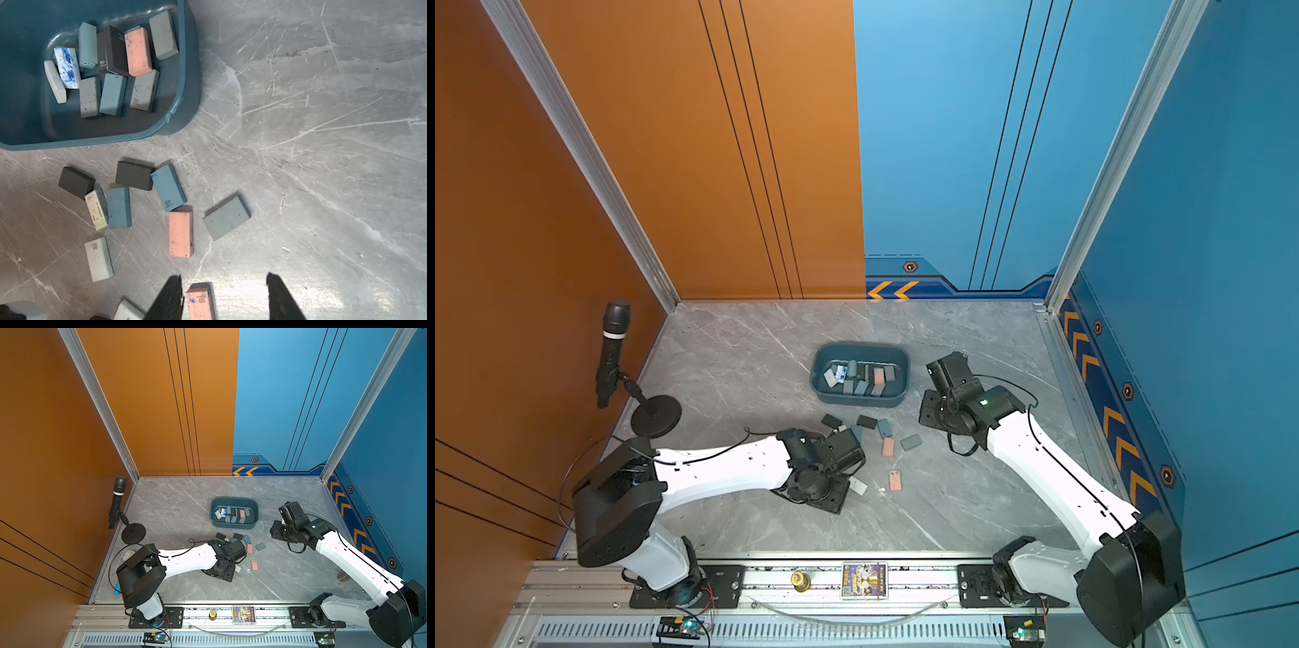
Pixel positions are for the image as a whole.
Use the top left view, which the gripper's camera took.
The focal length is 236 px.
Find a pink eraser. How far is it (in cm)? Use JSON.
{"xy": [201, 311], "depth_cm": 24.2}
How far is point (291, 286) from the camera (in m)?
0.229
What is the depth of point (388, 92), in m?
0.212
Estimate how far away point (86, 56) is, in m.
0.280
